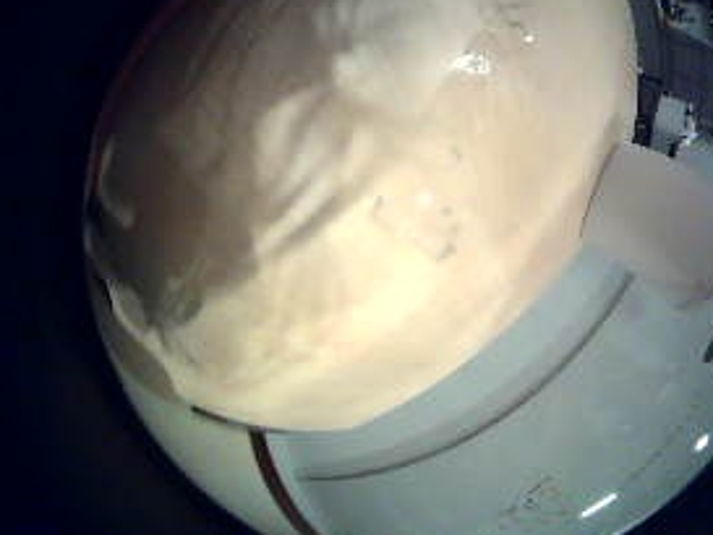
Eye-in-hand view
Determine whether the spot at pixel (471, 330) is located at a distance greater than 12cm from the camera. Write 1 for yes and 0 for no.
1
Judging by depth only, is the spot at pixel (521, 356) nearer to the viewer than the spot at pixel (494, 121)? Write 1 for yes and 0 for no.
0
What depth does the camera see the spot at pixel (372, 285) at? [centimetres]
10.8
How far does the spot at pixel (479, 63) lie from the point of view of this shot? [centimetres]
3.9
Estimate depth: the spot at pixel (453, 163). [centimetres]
6.9
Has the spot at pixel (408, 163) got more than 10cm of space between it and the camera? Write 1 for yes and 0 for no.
0
